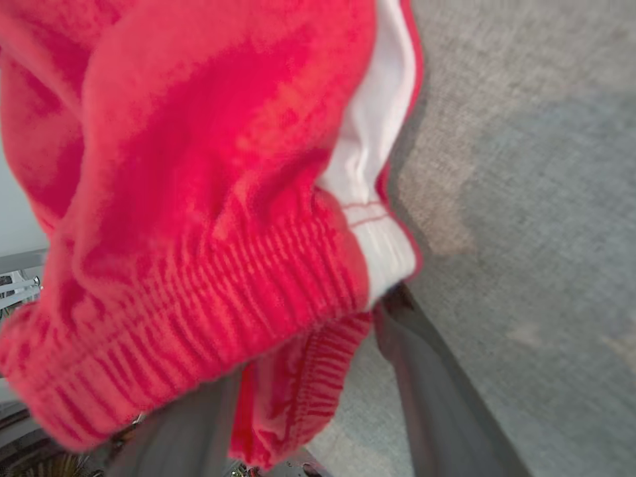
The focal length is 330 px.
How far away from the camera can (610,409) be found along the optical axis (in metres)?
0.075

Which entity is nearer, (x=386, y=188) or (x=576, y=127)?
(x=576, y=127)

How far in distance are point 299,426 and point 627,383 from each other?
0.281 ft

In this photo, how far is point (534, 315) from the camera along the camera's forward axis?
0.256ft

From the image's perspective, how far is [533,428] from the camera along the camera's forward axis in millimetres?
85

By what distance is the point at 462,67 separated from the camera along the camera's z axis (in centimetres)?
7.3

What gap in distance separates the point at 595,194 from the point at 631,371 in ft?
0.131

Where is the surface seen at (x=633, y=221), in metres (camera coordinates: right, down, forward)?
(0.063, -0.003, 0.065)

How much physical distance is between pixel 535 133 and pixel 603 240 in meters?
0.026

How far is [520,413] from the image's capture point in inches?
3.37

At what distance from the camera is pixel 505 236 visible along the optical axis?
0.252 ft

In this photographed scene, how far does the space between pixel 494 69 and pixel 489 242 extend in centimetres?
3.8

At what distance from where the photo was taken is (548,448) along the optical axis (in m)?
0.084

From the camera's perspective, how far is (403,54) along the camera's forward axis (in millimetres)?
73

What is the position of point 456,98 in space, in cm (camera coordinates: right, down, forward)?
(3.1, -3.2, 7.5)

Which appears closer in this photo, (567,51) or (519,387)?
(567,51)

